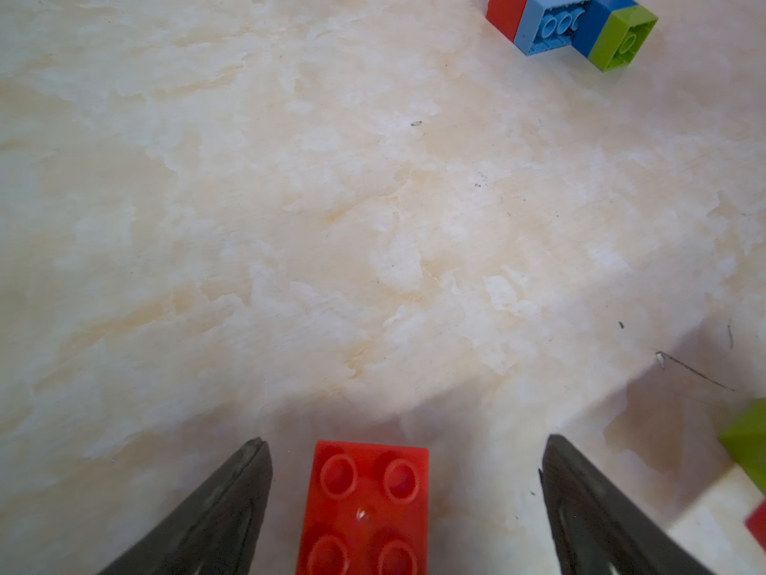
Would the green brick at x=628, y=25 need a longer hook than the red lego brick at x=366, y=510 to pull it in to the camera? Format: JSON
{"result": "yes"}
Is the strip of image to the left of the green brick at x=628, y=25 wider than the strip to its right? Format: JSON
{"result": "yes"}
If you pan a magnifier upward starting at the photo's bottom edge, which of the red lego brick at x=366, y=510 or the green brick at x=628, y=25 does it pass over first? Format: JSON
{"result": "the red lego brick"}
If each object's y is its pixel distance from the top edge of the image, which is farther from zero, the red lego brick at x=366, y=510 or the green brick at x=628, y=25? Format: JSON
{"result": "the red lego brick"}
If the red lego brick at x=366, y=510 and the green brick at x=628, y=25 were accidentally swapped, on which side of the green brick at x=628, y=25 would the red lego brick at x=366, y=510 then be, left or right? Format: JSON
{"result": "right"}
